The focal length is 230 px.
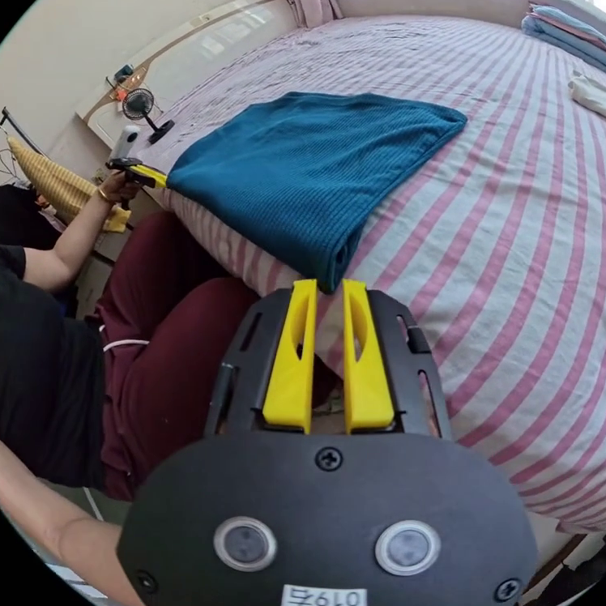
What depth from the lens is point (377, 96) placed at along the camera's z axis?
0.309 meters

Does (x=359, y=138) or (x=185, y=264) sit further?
(x=185, y=264)

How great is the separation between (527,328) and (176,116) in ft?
6.231

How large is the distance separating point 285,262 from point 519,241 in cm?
26.0

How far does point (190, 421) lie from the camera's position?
30.1cm

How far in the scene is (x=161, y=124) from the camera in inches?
43.60

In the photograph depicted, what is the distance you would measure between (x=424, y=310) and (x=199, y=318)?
0.966 ft

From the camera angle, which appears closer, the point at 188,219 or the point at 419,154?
the point at 419,154

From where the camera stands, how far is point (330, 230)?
8.74 inches

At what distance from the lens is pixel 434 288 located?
0.612 ft

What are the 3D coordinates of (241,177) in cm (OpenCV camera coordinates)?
(-10.7, -20.6, 33.8)

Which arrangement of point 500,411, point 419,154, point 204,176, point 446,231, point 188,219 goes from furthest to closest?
point 188,219 > point 204,176 > point 419,154 > point 446,231 > point 500,411

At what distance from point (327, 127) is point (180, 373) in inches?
18.74

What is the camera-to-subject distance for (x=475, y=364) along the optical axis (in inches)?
6.04

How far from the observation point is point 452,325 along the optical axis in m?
0.171

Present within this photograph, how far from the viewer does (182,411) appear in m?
0.301

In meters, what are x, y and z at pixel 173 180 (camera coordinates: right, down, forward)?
(-0.327, -0.290, 0.464)

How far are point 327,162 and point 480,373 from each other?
321 mm

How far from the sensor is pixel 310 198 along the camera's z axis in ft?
0.829

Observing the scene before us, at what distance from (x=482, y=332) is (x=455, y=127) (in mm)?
309

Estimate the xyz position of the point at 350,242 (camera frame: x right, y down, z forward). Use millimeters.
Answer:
(49, -64, 230)

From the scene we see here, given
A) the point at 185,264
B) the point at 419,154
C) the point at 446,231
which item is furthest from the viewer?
the point at 185,264

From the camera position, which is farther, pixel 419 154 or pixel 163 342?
pixel 163 342
